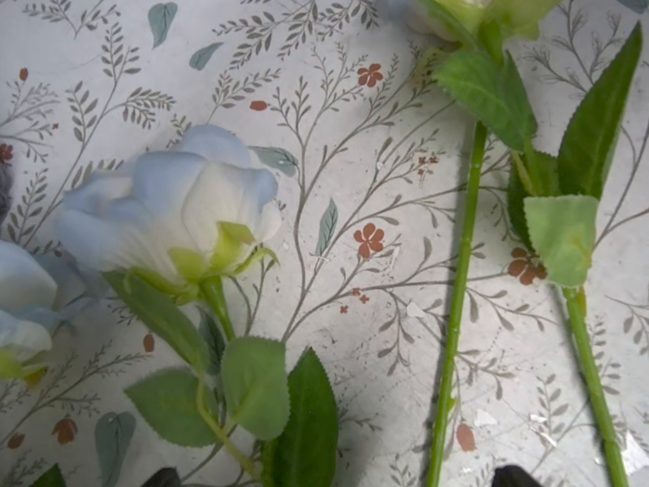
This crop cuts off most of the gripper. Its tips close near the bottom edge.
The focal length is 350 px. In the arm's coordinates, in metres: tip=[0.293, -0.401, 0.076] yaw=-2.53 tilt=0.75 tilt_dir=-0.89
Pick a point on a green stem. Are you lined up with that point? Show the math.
Green stem: at (442, 412)
Going straight down, the gripper lands at: (344, 448)
Offset right in the image ≈ 0.041 m
Offset up in the image ≈ 0.014 m
Image right, in the arm's axes = (cos(yaw), sin(yaw)) = (cos(-2.53), sin(-2.53)) = (-0.819, -0.574)
Image up, in the arm's axes = (-sin(yaw), cos(yaw)) = (0.574, -0.819)
Move = offset right × image right + offset up × image up = 0.041 × (-0.819, -0.574) + 0.014 × (0.574, -0.819) = (-0.026, -0.035) m
New position = tip + move = (0.293, -0.401) + (-0.026, -0.035) = (0.267, -0.436) m
Length of the move = √((-0.026)² + (-0.035)²) = 0.044 m
Lined up (within 0.02 m)? 0.044 ≥ 0.02, so no
